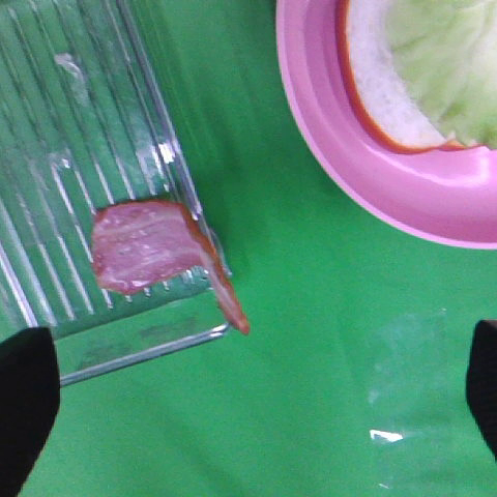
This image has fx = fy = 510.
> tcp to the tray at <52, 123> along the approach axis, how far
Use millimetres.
166 millimetres.
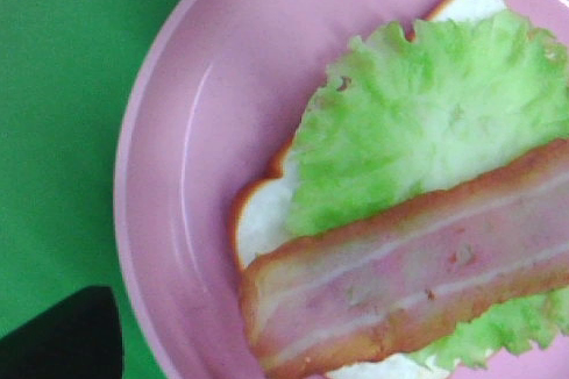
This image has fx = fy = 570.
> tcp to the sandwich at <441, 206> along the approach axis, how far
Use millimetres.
70 millimetres.
